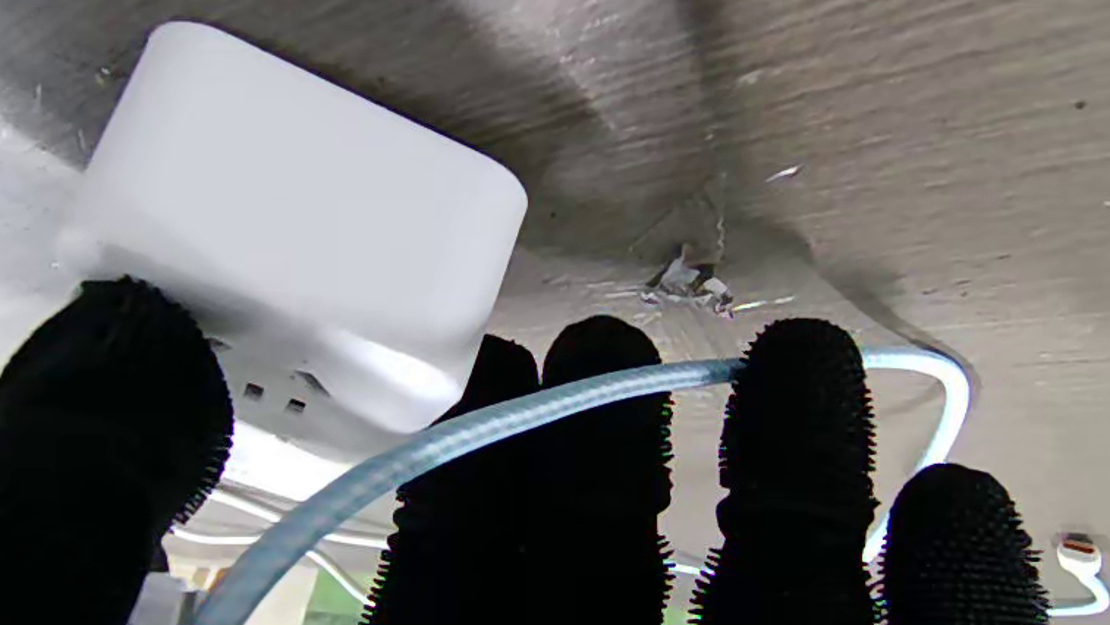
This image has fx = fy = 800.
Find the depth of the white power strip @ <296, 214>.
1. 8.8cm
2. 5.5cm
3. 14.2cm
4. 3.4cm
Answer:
1.
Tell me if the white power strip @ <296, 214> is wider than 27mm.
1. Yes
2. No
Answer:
1.
